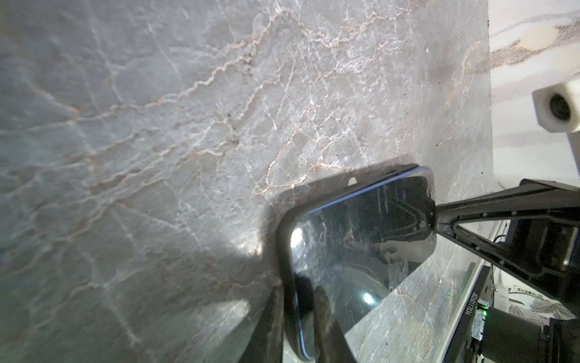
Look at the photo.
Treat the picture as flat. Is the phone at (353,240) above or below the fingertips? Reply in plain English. The phone at (353,240) appears above the fingertips in the picture.
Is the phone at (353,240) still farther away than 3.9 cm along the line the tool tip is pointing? nope
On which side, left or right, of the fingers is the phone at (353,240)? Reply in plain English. Pretty sure it's right.
